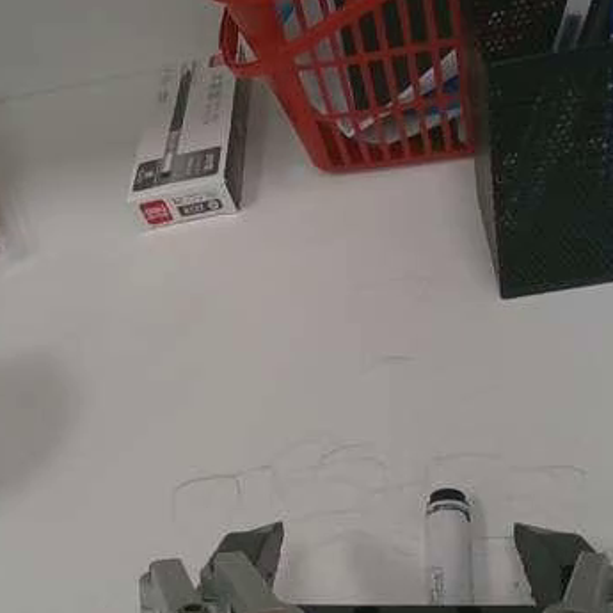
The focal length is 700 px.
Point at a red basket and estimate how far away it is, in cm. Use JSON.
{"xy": [342, 61], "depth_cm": 31.5}
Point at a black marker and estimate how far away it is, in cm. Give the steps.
Pixel: (446, 549)
Edge pixels: (425, 547), (473, 545)
Size in the image = √((473 − 425)² + (547 − 545)²) = 48 px
True size ≈ 1.6 cm
Distance = focal length × true size / size in the image = 700 × 1.6 / 48 = 23.3 cm
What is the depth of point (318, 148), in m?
0.37
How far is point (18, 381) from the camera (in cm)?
34.3
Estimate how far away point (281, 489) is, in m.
0.27
